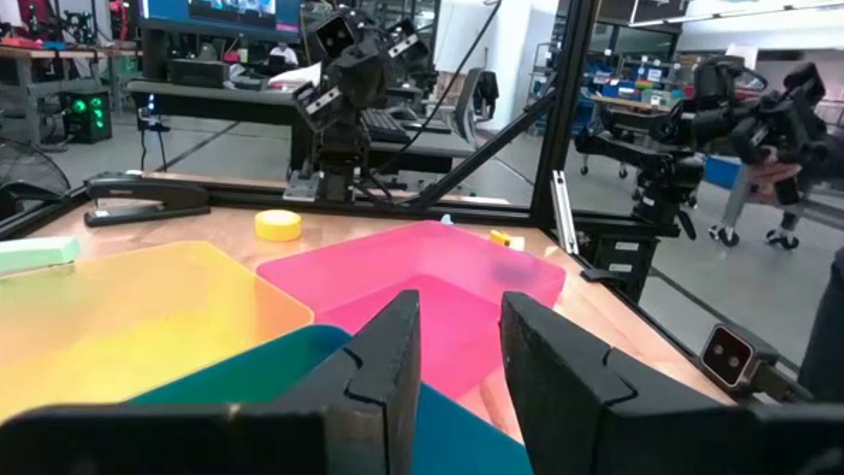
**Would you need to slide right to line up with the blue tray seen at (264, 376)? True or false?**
false

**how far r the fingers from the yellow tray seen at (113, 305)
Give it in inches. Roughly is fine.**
15 in

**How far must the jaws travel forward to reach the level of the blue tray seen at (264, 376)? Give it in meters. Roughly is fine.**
0.14 m

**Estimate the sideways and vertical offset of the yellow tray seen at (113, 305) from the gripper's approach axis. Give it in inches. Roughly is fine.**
11 in left; 6 in down

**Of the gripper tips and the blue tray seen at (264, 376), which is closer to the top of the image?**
the gripper tips

